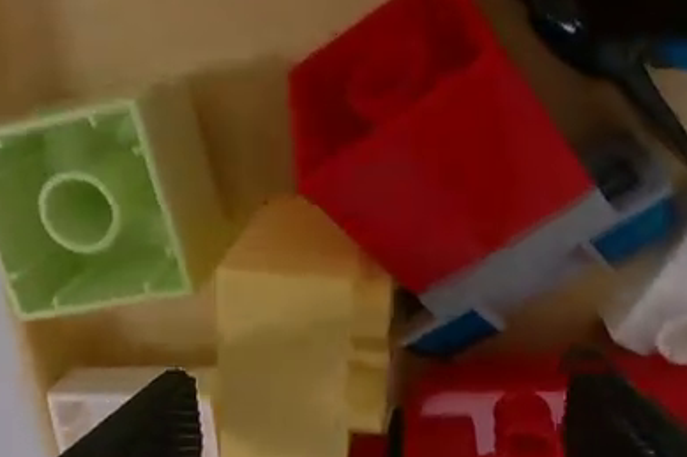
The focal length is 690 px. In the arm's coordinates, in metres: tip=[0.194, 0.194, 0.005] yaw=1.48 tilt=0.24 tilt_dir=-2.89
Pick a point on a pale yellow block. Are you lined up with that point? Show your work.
Pale yellow block: pixel (286, 376)
Where the gripper would land: (389, 365)
Gap right in the picture ~ -0.015 m
Gap up in the picture ~ -0.001 m
Picture right, in the arm's axes = (cos(yaw), sin(yaw)) = (cos(1.48), sin(1.48)) = (0.091, 0.996)
Picture up, in the arm's axes = (-sin(yaw), cos(yaw)) = (-0.996, 0.091)
Move = gap right * picture right + gap up * picture up = -0.015 * (0.091, 0.996) + (-0.001) * (-0.996, 0.091) = (0.000, -0.015) m
New position = tip + move = (0.194, 0.194) + (0.000, -0.015) = (0.194, 0.179) m
Length of the move = sqrt(0.000**2 + (-0.015)**2) = 0.015 m
Lined up (within 0.02 m)? 0.015 < 0.02, so yes
